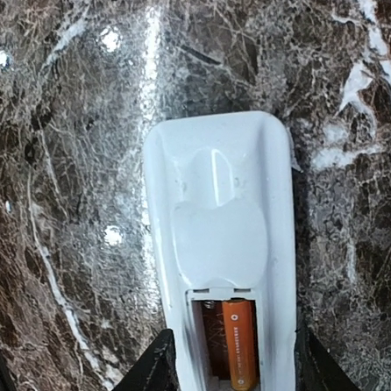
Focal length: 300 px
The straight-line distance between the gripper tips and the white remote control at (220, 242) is 4 centimetres.
